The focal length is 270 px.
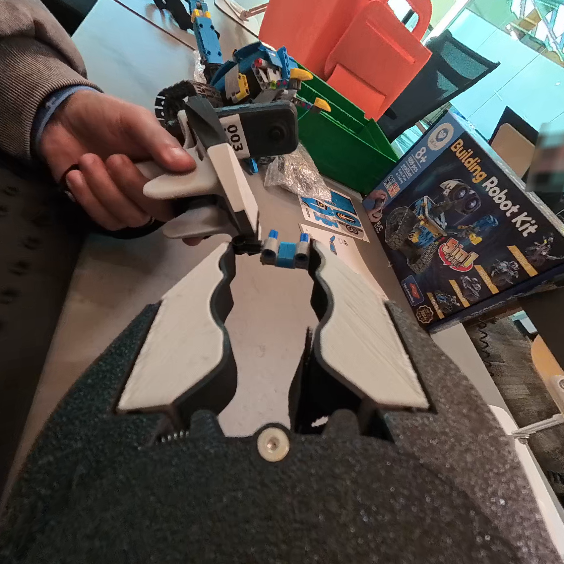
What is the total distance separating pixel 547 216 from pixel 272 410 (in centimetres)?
40.9

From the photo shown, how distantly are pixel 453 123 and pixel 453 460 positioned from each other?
1.874ft

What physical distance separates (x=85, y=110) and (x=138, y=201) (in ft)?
0.241

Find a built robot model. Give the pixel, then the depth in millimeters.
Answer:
(254, 79), 303 millimeters

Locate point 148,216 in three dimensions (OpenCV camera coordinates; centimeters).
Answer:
(-10.4, -5.1, 20.5)

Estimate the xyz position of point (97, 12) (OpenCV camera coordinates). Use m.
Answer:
(-0.300, -0.436, 0.414)

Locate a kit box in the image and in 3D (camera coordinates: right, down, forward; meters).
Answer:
(476, 229), at (0.293, -0.081, 0.413)

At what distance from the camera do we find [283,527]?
0.043 m

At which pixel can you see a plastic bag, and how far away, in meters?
(292,173), 0.432 meters

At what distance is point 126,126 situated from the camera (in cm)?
17.6

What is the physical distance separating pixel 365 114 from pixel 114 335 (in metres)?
0.791

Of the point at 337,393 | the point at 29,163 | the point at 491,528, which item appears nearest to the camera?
the point at 491,528

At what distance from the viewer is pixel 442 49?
1.142 m

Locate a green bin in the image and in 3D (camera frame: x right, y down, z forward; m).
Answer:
(337, 138), at (0.104, -0.273, 0.506)

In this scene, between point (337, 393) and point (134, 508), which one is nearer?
point (134, 508)

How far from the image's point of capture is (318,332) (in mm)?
84

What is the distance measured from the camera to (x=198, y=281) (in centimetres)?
10.2

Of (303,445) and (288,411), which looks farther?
(288,411)

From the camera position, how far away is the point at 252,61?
0.298 metres

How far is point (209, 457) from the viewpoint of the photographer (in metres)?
0.051

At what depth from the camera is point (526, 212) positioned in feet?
1.192

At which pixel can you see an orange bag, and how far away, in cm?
(344,37), 54.0 cm
